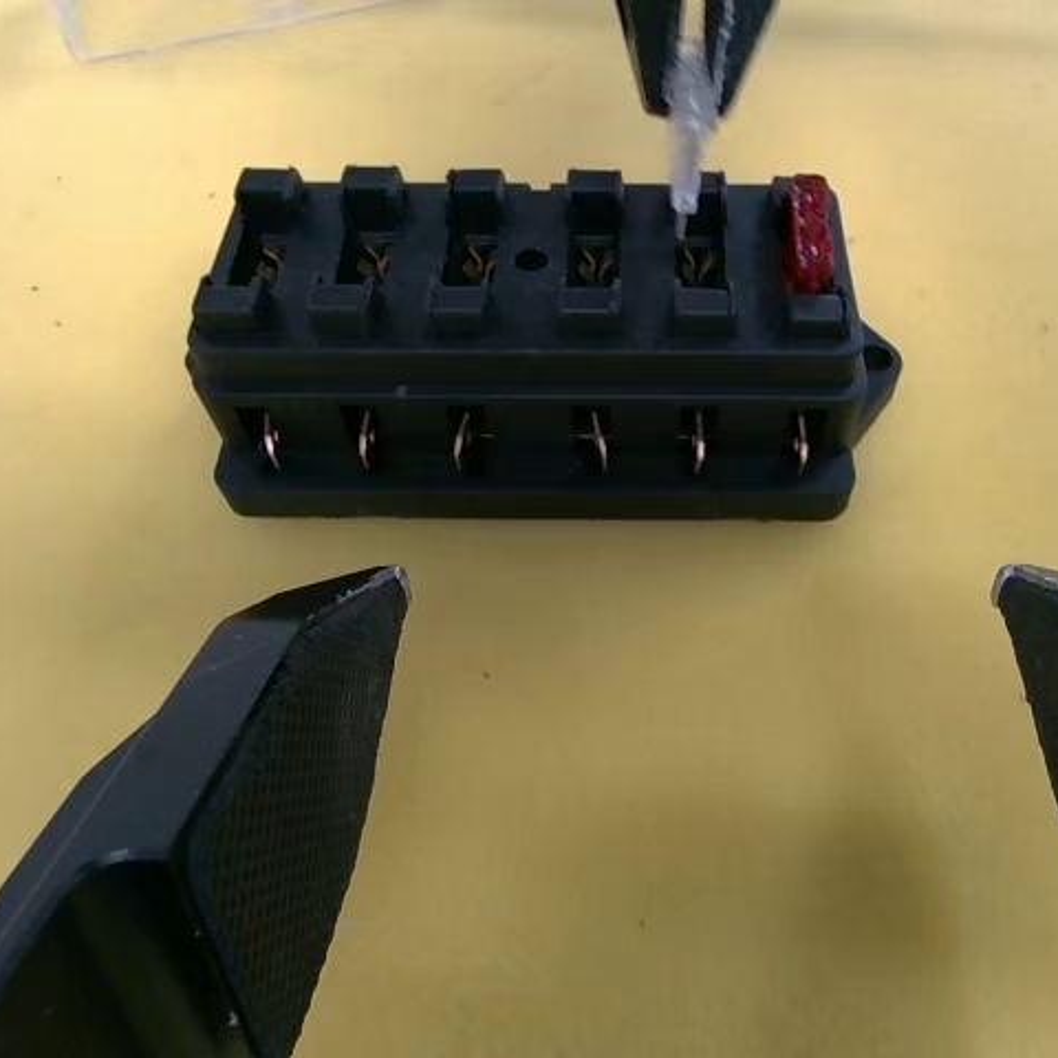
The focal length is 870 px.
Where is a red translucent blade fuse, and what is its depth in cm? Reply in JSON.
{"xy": [810, 232], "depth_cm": 12.4}
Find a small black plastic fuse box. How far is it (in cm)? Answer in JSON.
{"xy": [477, 342], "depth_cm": 12.0}
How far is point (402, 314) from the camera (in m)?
0.123
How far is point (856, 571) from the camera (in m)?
0.129
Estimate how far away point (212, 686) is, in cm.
6.6
